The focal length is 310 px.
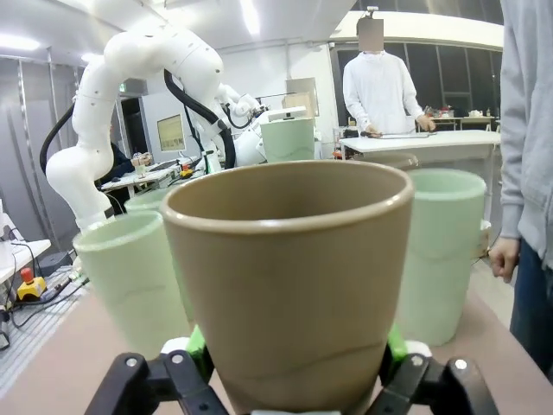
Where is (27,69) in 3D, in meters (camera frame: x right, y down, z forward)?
(-3.066, -1.832, 2.611)

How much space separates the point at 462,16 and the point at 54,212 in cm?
756.6

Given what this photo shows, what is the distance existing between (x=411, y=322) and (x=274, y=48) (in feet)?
19.107

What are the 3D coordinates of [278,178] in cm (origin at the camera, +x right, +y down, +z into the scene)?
(0.1, -1.6, 12.3)

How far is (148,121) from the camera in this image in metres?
5.365

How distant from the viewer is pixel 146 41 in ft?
1.954

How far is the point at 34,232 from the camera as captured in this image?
2873 mm

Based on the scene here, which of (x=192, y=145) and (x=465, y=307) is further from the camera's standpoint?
(x=192, y=145)

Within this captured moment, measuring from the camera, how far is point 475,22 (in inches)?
172.21

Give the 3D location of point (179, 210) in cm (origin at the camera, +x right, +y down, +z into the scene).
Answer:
(-3.0, -0.2, 9.2)

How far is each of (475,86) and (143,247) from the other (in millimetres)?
7272

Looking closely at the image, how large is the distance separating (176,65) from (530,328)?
960 mm

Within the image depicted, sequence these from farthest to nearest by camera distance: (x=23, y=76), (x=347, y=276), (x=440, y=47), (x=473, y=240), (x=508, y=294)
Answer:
1. (x=440, y=47)
2. (x=23, y=76)
3. (x=508, y=294)
4. (x=473, y=240)
5. (x=347, y=276)

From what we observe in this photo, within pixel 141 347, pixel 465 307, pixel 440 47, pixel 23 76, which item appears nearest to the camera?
pixel 141 347

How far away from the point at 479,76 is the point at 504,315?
6077 mm

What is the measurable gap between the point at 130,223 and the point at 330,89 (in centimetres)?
586.9

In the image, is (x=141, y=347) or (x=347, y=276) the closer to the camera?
(x=347, y=276)

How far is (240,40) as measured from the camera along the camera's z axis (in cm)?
468.4

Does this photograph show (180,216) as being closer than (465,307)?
Yes

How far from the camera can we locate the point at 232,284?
66 mm

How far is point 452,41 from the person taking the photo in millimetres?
4717

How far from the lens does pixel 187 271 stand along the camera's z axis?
7.2cm

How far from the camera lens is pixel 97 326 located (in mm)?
383
